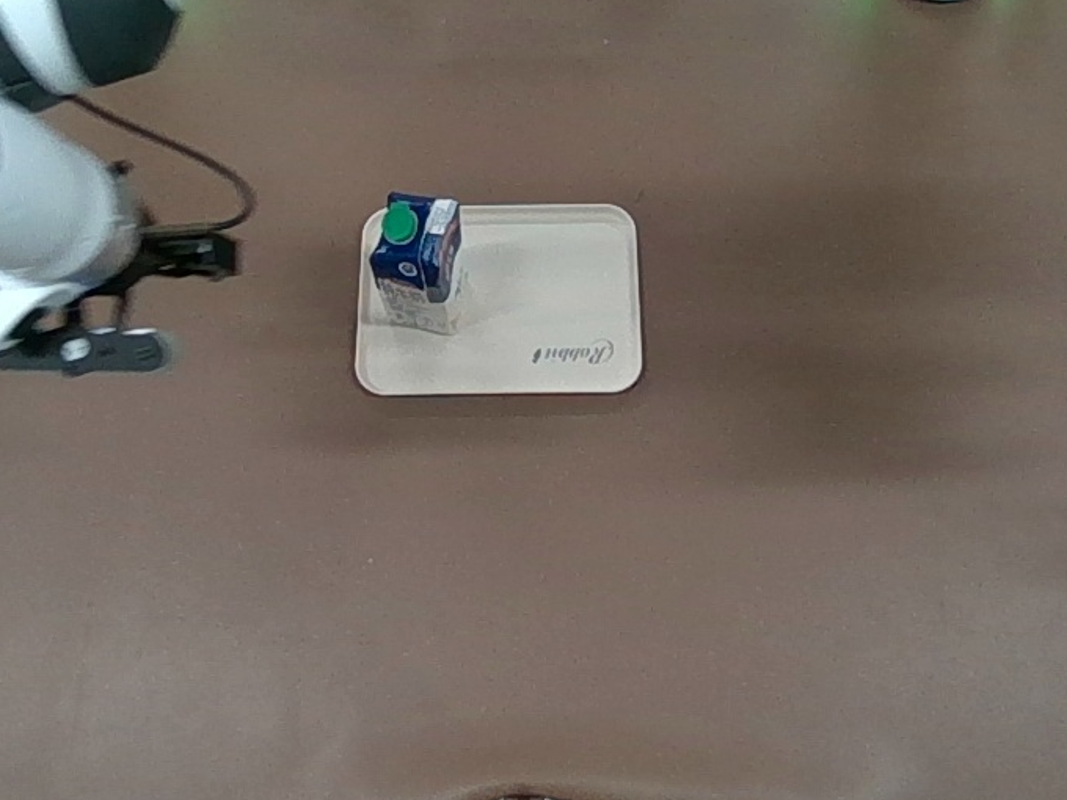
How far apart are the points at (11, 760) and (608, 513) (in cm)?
61.9
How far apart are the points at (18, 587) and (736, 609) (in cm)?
72.2
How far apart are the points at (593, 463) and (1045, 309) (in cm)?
52.8
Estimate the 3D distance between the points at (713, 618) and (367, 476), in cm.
37.6
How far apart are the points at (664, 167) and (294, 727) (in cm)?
71.4
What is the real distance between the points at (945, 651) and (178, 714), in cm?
74.3
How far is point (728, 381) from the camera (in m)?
1.099
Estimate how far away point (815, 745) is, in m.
0.972
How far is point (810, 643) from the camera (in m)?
1.007
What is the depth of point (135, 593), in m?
1.041
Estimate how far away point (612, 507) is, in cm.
105.7
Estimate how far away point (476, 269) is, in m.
1.145
